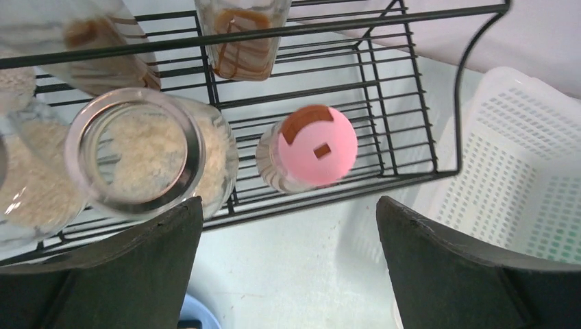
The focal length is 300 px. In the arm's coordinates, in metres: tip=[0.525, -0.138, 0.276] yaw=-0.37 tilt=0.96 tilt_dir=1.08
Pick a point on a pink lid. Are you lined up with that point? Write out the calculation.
Pink lid: at (317, 140)
Going straight down, the gripper lands at: (260, 194)
Error right in the image ≈ 0.018 m
Error up in the image ≈ 0.034 m
Image right, in the arm's axes = (cos(yaw), sin(yaw)) = (cos(-0.37), sin(-0.37)) = (0.932, -0.362)
Image up, in the arm's axes = (-sin(yaw), cos(yaw)) = (0.362, 0.932)
Move = error right × image right + error up × image up = 0.018 × (0.932, -0.362) + 0.034 × (0.362, 0.932) = (0.029, 0.025) m
Target = tip + move = (0.525, -0.138) + (0.029, 0.025) = (0.554, -0.113) m
Distance to move = √(0.029² + 0.025²) = 0.038 m
Lined up (within 0.02 m)? 0.038 ≥ 0.02, so no
